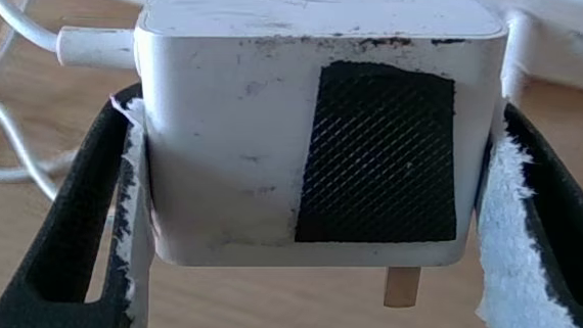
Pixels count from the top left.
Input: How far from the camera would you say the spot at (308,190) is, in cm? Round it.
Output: It's roughly 11 centimetres from the lens.
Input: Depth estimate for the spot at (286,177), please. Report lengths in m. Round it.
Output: 0.11 metres or so.
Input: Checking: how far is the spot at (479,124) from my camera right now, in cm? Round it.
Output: It's about 11 centimetres away.
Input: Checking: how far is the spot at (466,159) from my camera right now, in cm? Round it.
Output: 11 centimetres, roughly.
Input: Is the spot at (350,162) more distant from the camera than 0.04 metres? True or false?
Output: True.
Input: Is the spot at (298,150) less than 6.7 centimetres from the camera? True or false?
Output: False.
